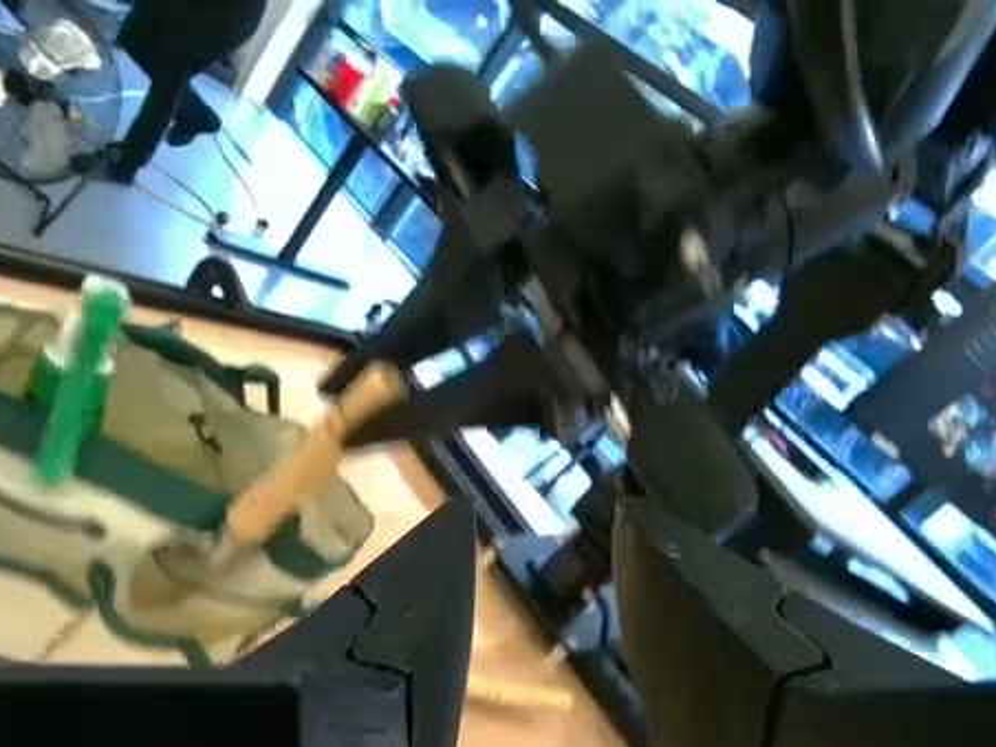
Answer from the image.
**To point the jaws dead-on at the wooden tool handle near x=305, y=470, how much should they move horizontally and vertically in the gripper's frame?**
70 mm left / 51 mm down.

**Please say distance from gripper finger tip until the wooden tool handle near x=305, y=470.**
Around 155 mm.

